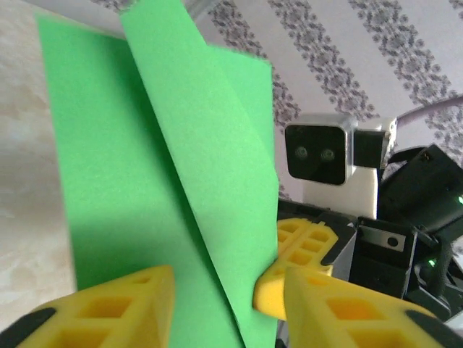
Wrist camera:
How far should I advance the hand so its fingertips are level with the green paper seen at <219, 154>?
Roughly 2.5 centimeters.
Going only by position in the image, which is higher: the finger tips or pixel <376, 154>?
Pixel <376, 154>.
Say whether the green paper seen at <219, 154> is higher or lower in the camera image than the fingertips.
Higher.
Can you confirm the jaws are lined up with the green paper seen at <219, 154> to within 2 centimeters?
No.
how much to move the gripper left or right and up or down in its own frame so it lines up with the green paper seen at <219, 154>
Left: 0.4 centimeters, up: 3.5 centimeters.
